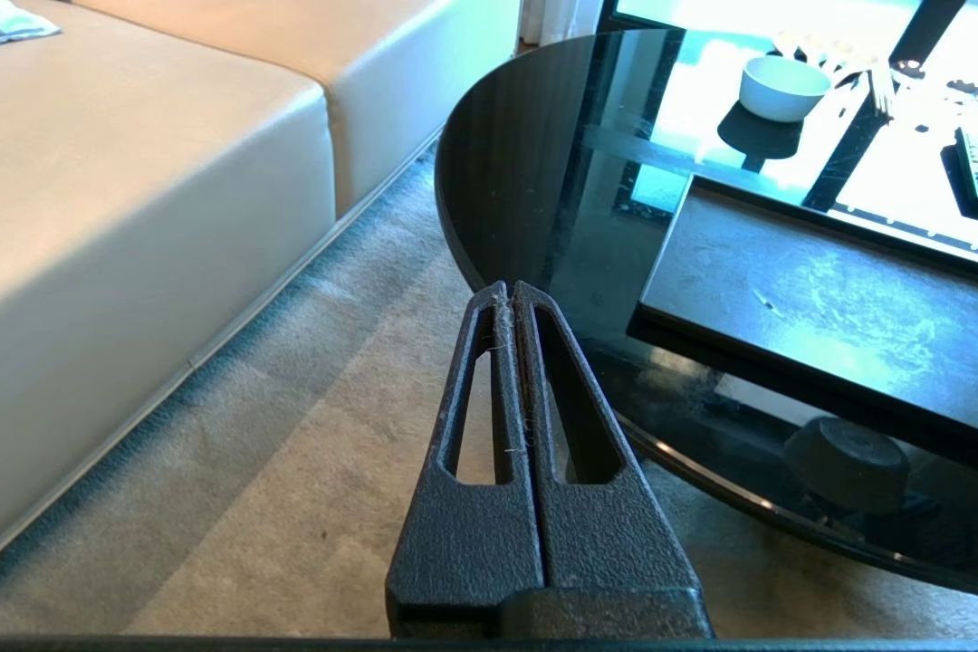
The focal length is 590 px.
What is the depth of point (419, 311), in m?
1.16
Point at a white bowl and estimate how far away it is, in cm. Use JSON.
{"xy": [782, 82], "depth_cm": 83.8}
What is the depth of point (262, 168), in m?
0.82
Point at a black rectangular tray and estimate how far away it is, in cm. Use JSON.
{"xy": [879, 327], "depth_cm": 53.0}
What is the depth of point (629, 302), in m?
0.54
